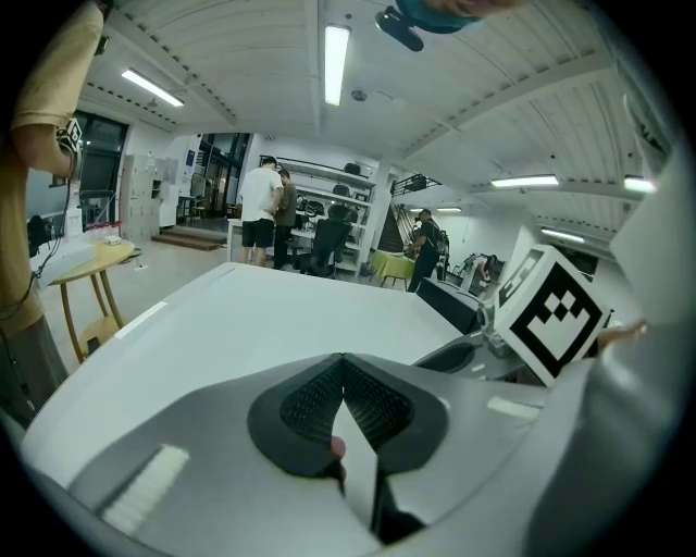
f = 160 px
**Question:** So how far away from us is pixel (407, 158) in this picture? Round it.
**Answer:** I'd estimate 115 inches.

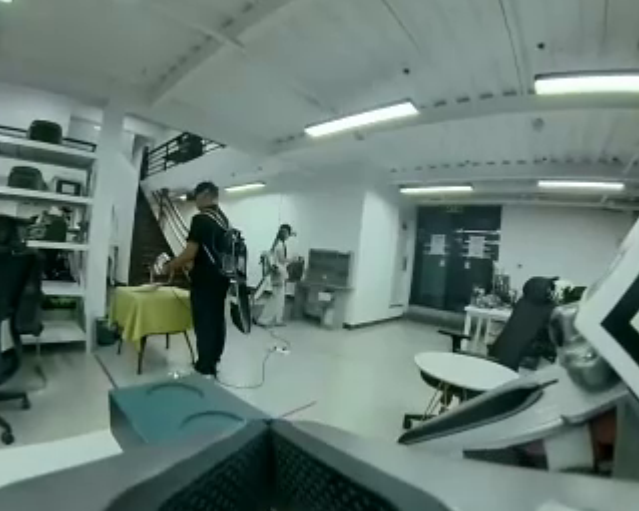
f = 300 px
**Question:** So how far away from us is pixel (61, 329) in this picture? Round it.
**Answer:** I'd estimate 89 inches.

